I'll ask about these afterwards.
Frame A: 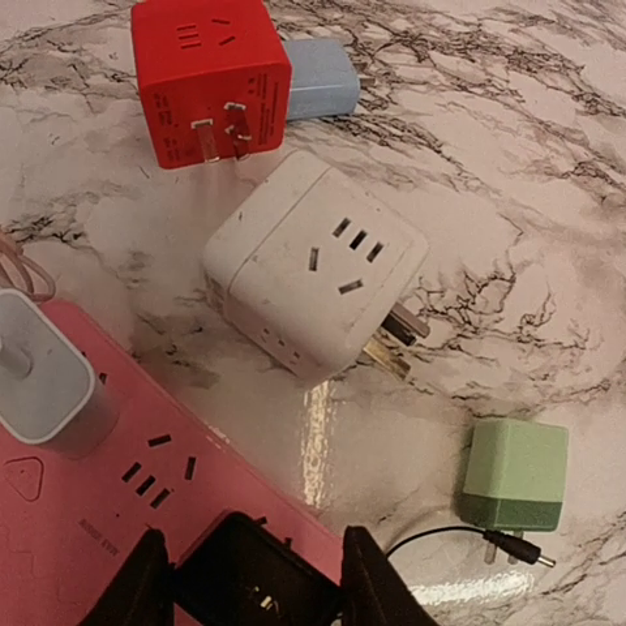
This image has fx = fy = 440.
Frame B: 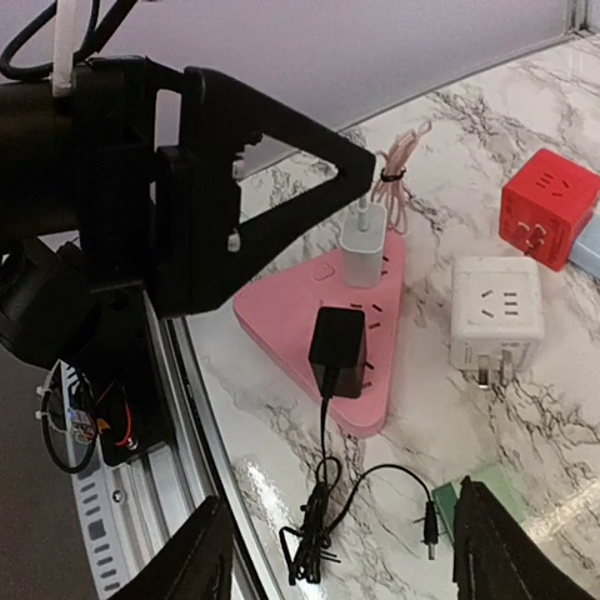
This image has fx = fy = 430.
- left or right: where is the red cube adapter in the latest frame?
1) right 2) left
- 1
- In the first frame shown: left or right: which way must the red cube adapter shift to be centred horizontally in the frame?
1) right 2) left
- 1
